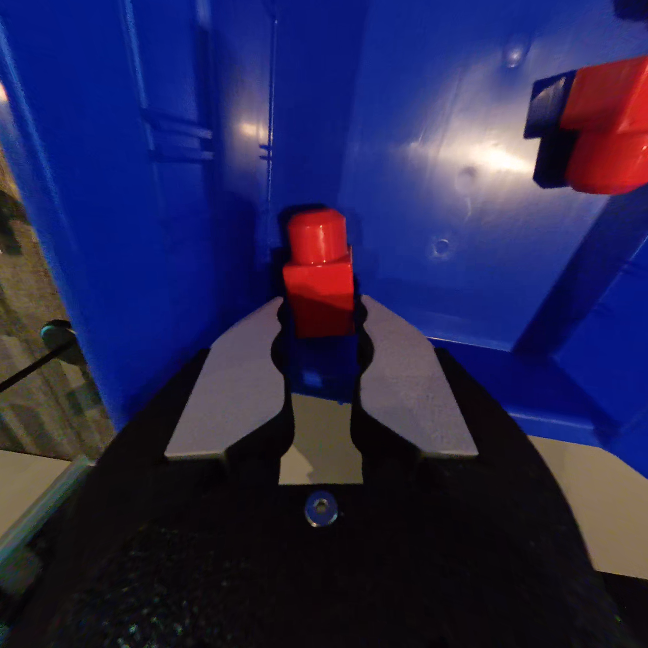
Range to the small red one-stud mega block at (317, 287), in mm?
123
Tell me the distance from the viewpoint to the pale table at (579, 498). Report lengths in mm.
241
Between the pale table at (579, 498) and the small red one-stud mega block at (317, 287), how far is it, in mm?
309
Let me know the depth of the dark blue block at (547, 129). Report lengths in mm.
113
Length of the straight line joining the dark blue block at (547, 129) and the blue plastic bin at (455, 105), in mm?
39
